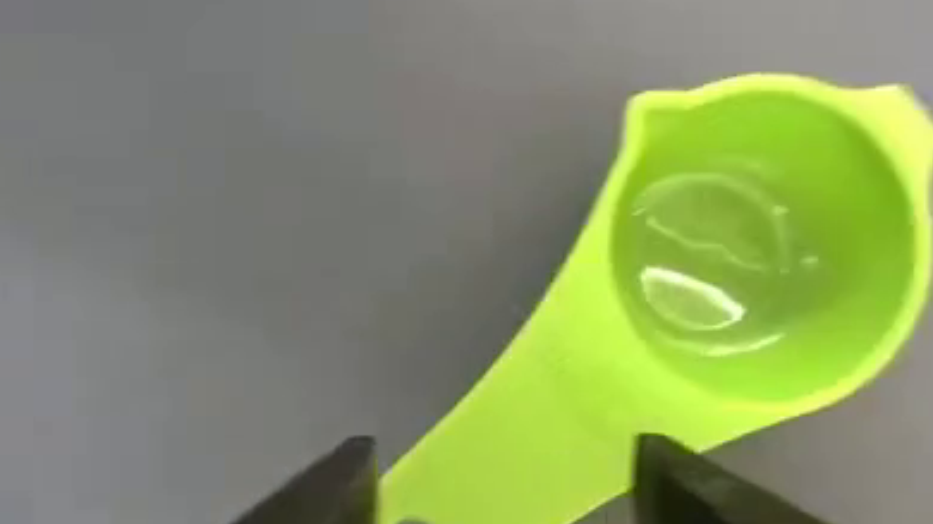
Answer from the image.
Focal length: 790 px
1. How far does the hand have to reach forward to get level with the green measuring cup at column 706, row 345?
70 millimetres.
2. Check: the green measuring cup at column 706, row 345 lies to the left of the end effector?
No.
